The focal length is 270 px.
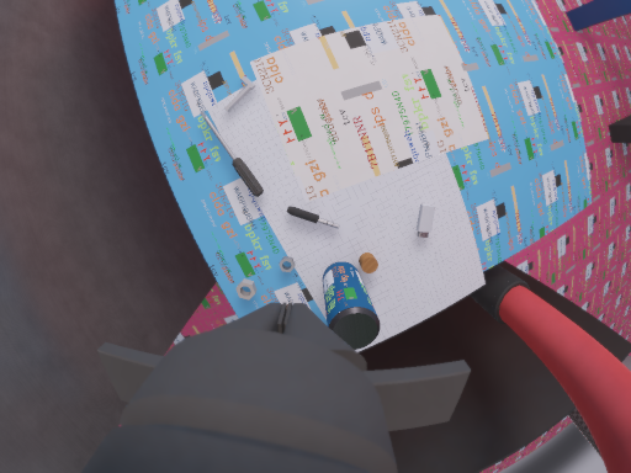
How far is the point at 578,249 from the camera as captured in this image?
3.839 feet

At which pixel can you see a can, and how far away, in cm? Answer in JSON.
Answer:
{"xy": [349, 306], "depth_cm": 25.0}

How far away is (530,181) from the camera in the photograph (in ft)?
1.131

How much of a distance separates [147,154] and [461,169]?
99.4 centimetres

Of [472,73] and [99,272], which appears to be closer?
[472,73]

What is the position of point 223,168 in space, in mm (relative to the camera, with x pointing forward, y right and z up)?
(335, -123, 92)

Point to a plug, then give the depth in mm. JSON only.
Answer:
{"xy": [309, 217], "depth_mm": 343}

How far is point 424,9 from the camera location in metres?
0.273

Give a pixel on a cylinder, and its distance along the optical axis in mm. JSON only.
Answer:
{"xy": [367, 262], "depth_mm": 350}

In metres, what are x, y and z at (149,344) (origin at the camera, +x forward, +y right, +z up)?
(0.544, -0.417, -0.272)

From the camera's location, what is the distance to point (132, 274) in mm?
586

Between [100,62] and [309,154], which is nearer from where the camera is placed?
[309,154]

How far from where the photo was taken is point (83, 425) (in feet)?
0.843

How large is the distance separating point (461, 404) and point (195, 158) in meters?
0.702

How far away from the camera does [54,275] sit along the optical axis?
343 mm

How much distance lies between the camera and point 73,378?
11.54 inches

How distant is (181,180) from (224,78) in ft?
0.505

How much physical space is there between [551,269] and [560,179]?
4.462 ft

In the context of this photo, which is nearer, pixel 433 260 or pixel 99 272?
pixel 433 260

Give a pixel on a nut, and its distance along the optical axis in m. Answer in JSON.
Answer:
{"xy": [284, 267], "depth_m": 0.364}

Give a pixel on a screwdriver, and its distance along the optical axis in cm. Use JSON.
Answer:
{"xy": [238, 163], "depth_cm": 31.9}

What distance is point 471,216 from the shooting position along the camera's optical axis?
35.9cm

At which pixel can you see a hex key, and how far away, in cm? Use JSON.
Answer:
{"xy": [240, 94], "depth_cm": 30.1}
